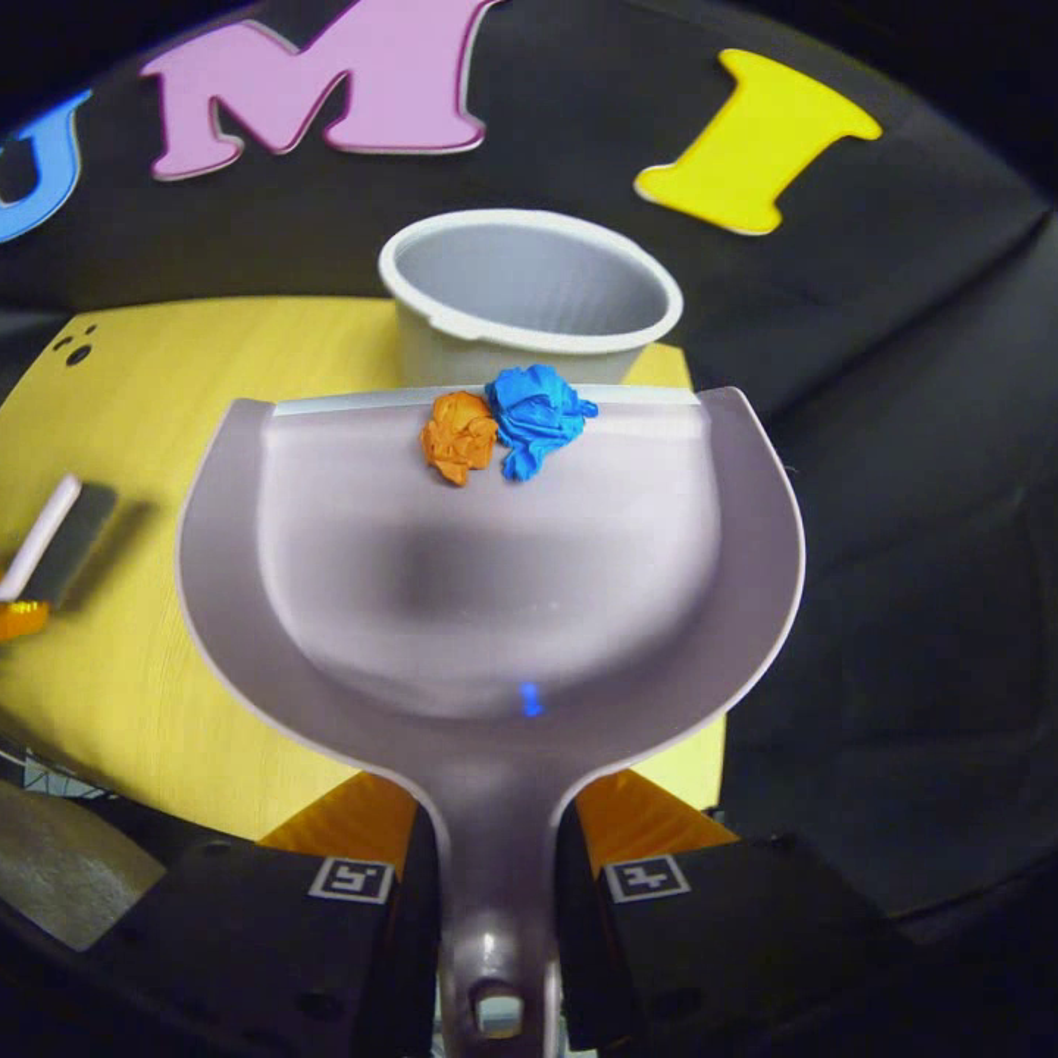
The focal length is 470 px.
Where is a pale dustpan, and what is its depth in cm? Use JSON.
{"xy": [491, 588], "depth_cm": 17.5}
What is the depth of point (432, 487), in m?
0.182
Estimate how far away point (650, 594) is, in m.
0.173
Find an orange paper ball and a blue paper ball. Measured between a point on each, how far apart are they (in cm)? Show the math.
Orange paper ball: pixel (457, 437), depth ≈ 17.6 cm
Blue paper ball: pixel (538, 418), depth ≈ 17.3 cm
Gap across the image ≈ 3.2 cm
Depth gap = 17.6 - 17.3 = 0.3 cm
Total distance = √(gap across the image² + depth gap²) = √(3.2² + 0.3²) = 3.2 cm
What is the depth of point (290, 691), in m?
0.132
